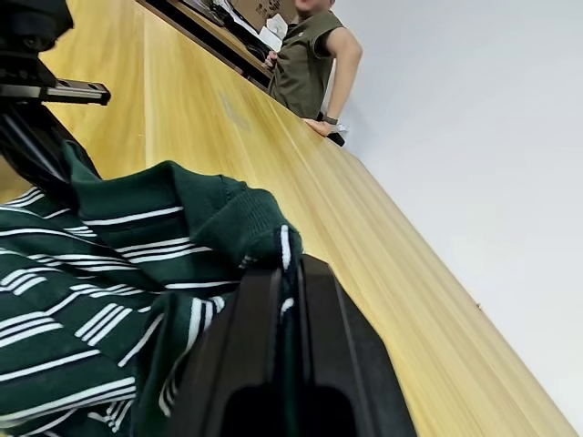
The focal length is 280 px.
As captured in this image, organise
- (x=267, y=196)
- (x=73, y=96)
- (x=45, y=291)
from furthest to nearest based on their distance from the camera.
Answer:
(x=73, y=96) > (x=45, y=291) > (x=267, y=196)

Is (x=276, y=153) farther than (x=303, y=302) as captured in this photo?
Yes

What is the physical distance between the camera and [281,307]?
0.242 ft

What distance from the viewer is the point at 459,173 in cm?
76.9

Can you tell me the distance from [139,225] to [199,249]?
0.036 m

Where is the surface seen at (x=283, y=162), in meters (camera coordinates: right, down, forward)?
(-0.014, -0.144, 0.548)

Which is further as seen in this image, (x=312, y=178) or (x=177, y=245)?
(x=312, y=178)

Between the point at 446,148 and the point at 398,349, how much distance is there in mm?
694

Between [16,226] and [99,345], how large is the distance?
0.092 metres

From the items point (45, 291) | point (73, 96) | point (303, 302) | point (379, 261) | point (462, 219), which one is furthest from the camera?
point (462, 219)

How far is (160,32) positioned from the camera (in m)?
0.643

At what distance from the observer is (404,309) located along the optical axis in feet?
1.393

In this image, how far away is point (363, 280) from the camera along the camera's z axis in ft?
1.349

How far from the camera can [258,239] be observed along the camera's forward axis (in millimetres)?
89

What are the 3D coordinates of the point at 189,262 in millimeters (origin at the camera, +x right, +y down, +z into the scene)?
(-48, 13, 132)

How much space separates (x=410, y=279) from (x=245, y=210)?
0.491m

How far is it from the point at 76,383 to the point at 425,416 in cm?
31.2

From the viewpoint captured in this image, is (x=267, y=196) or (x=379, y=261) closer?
(x=267, y=196)

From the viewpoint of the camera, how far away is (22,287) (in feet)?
0.418

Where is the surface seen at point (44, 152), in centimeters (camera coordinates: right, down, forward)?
(-15.2, -5.1, 16.9)

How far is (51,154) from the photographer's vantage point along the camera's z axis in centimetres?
17.1

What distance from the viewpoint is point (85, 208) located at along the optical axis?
14.9 cm

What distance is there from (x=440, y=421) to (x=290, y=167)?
0.452 meters
